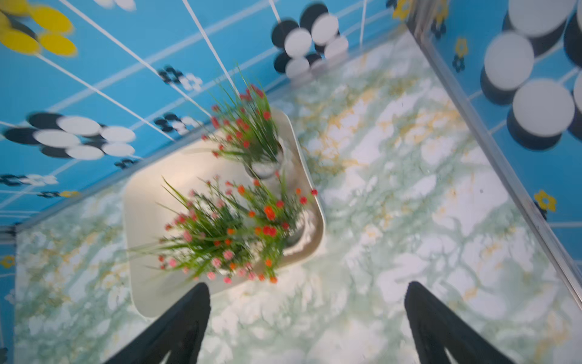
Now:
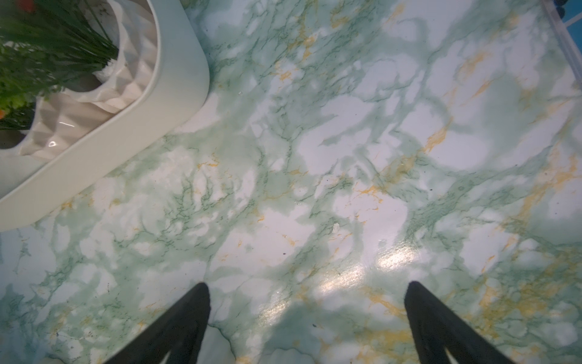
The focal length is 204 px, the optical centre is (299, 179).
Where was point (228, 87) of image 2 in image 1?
[334, 233]
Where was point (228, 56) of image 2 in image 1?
[336, 216]
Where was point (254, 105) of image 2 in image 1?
[350, 248]
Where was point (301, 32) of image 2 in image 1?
[383, 211]
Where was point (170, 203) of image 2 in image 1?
[284, 303]
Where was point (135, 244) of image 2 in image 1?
[253, 328]
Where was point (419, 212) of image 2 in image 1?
hidden
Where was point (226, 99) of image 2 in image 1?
[332, 240]
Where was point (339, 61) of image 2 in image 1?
[406, 232]
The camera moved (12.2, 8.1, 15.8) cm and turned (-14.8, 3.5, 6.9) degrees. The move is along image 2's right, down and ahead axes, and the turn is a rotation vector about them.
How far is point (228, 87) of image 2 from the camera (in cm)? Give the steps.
Match in image 1: (334, 233)
Lens distortion: small, but non-square pixels can throw off triangulation
Depth by eye ~ 22.2 cm
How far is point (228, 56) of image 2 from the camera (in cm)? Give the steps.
Match in image 1: (336, 216)
Lens distortion: small, but non-square pixels can throw off triangulation
Depth by eye ~ 22.1 cm
